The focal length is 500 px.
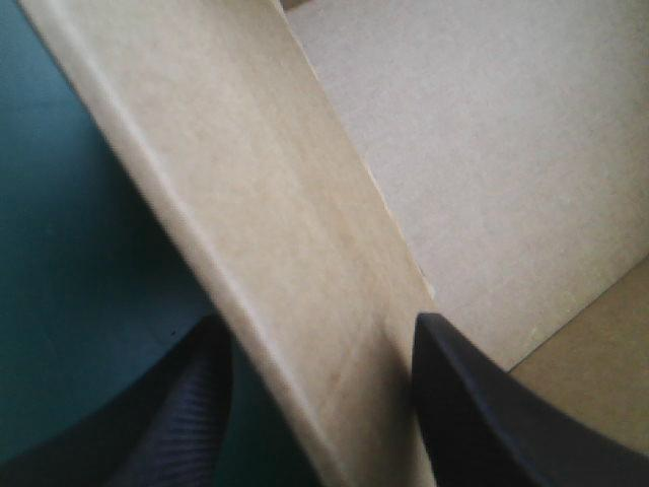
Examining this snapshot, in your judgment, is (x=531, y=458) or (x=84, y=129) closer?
(x=531, y=458)

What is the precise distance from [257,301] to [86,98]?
0.123 ft

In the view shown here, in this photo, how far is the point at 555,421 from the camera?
0.242 feet

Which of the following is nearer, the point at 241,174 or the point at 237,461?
the point at 241,174

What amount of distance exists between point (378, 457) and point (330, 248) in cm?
4.5

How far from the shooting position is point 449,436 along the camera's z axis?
0.093 metres

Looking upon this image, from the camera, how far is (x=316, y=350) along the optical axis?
9.0cm

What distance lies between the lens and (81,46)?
0.220 feet

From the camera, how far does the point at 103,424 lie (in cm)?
7.3

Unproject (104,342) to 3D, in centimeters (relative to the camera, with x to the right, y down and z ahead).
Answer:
(-8.1, 4.7, 19.0)

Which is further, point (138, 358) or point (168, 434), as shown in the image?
point (138, 358)

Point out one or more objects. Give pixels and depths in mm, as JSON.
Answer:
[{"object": "thick wall", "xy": [255, 203], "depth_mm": 92}]

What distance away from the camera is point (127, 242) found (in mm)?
192

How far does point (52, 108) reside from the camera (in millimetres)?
181

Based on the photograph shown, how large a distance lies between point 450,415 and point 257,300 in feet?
0.141

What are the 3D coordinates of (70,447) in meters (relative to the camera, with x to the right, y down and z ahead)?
(-0.033, 0.030, 0.067)

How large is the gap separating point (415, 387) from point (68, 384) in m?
0.136

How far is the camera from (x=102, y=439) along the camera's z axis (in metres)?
0.069
